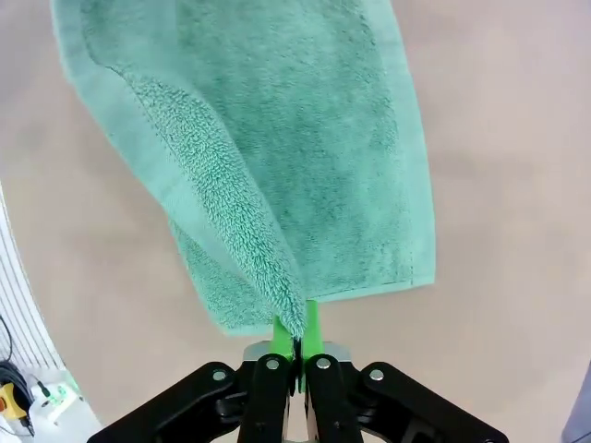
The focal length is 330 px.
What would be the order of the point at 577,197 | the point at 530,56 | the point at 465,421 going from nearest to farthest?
the point at 465,421 < the point at 530,56 < the point at 577,197

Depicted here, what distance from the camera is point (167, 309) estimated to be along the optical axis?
255 millimetres

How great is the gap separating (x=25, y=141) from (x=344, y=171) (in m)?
0.28

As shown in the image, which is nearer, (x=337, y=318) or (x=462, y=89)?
(x=462, y=89)

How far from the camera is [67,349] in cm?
28.0

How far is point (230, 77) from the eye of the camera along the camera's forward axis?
20.2 centimetres

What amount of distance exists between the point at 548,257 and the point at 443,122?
0.15 m

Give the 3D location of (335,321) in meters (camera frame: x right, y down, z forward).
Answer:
(0.030, 0.071, 0.247)

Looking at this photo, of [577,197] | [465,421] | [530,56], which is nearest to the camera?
[465,421]

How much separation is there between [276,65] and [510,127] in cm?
17.2

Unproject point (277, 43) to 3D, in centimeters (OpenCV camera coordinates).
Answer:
(-1.2, -12.0, 19.4)

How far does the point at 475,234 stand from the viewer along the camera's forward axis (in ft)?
0.73

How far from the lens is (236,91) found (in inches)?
8.09

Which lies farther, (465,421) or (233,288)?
(233,288)

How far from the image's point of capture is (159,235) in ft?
0.78

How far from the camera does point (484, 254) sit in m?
0.23

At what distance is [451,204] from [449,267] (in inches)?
1.87

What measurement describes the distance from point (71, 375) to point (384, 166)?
1.259 ft

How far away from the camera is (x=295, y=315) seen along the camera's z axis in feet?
0.41

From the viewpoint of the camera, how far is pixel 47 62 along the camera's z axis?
20.7 centimetres

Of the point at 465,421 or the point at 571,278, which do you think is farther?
the point at 571,278

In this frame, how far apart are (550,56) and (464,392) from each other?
0.31 metres

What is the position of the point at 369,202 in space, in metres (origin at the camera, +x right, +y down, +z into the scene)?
(0.050, -0.017, 0.222)
